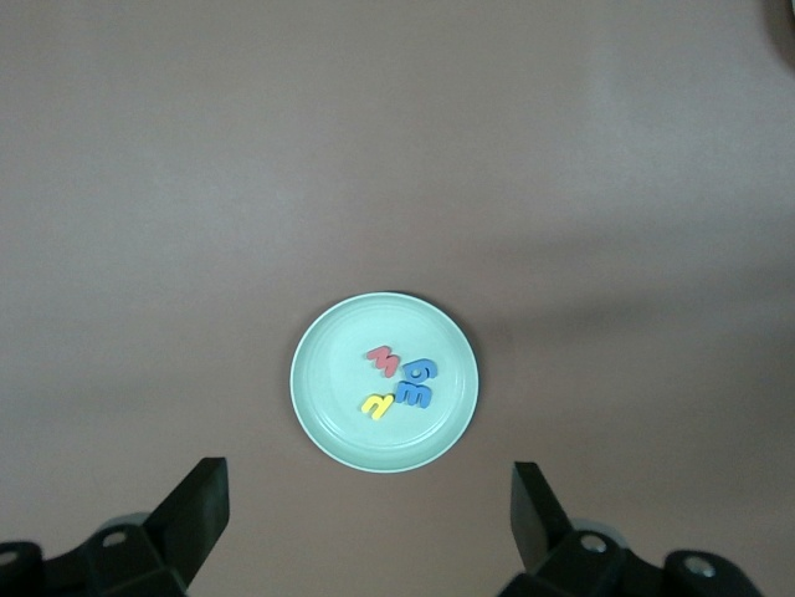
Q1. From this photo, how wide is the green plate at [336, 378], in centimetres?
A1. 19.9 centimetres.

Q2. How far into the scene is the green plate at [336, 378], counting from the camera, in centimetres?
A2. 53.2 centimetres.

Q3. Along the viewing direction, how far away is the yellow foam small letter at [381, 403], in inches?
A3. 20.9 inches.

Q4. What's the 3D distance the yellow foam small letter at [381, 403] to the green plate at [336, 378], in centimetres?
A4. 5.8 centimetres.

